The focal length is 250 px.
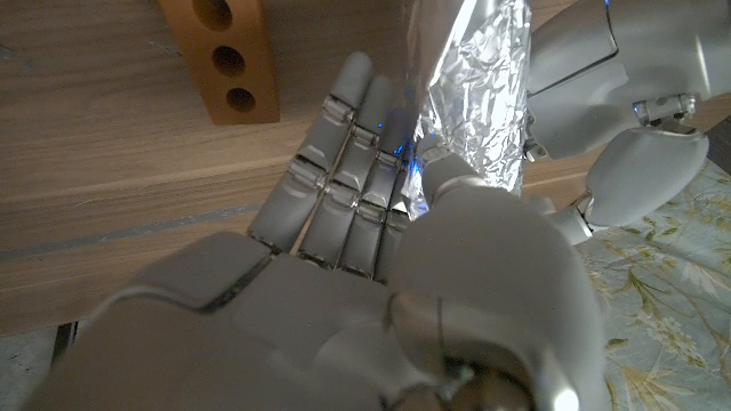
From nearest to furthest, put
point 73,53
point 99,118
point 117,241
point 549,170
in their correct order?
point 73,53
point 99,118
point 117,241
point 549,170

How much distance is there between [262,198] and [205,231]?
11.0 cm

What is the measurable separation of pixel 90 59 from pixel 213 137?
92mm

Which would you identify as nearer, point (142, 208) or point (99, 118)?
point (99, 118)

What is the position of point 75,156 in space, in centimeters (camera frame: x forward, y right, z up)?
(24.3, -28.2, 5.1)

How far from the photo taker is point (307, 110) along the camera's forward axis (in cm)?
26.3

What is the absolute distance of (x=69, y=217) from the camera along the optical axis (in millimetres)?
299

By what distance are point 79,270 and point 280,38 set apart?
1.500 ft

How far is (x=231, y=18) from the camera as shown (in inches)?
6.31

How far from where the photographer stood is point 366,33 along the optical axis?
21.8cm

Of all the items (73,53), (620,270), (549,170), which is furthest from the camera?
(620,270)

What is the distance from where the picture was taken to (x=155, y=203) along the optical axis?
31.4 centimetres

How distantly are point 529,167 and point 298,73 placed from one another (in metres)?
0.422

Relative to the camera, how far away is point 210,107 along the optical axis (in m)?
0.198

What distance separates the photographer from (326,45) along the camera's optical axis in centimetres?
21.8

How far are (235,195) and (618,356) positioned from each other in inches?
26.40

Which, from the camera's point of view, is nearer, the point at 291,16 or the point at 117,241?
the point at 291,16

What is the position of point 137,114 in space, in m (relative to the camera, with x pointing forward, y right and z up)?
(0.226, -0.208, 0.082)

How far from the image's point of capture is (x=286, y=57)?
218 mm

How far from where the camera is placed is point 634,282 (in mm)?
540

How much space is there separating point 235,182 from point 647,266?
846mm

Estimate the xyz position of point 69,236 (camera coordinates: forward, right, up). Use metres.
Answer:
(0.325, -0.385, -0.027)
